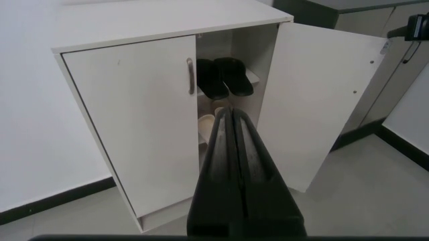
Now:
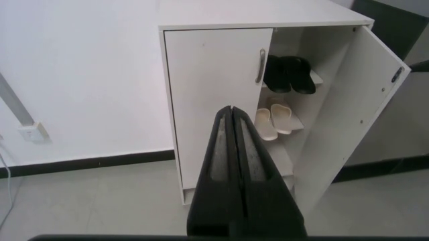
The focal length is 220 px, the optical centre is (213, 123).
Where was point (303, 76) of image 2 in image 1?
[238, 79]
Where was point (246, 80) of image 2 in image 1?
[178, 93]
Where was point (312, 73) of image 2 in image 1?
[248, 73]
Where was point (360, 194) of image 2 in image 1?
[312, 177]
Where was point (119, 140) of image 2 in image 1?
[51, 177]
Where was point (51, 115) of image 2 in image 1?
out of view
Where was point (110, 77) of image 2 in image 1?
[19, 108]
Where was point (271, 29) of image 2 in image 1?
[194, 36]
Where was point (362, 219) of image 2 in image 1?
[317, 200]
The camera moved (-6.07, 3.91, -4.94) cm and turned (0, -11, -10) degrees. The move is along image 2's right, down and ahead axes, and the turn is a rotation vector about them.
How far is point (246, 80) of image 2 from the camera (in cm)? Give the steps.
Same point in image 1: (178, 93)
Lens distortion: small
With the camera's turn undone = (178, 93) rotated by (0, 11, 10) degrees = (226, 91)
Disparity in x = 226 - 246 = -20 px
Pixels from centre = 226 - 213 = 13 px
Depth = (focal length · move right - pixels from centre · move ahead) / disparity = (220 · (-6.07) - 13 · (-4.94)) / (-20) = (-1335.4 - (-64.22)) / (-20) = -1271.18 / (-20) = 63.6 cm
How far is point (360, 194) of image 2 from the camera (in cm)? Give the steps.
Same point in image 1: (312, 177)
Lens distortion: small
With the camera's turn undone = (312, 177) rotated by (0, 11, 10) degrees = (355, 205)
Disparity in y = 205 - 194 = 11 px
Pixels from centre = 205 - 123 = 82 px
Depth = (focal length · move down - pixels from centre · move ahead) / disparity = (220 · 3.91 - 82 · (-4.94)) / 11 = (860.2 - (-405.08)) / 11 = 1265.28 / 11 = 115.0 cm
